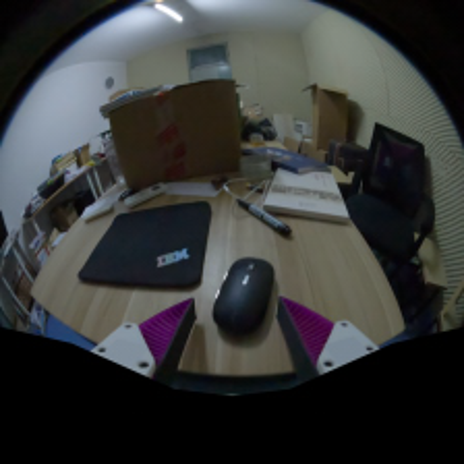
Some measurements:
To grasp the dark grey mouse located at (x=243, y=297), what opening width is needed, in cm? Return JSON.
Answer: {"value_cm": 5.2}
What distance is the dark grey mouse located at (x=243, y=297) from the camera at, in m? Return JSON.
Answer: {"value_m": 0.169}
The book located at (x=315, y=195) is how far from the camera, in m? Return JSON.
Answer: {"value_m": 0.355}
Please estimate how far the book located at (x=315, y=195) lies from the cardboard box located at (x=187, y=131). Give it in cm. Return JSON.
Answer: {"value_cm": 39.0}
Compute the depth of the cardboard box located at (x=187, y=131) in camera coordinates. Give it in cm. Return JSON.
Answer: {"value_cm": 45.8}
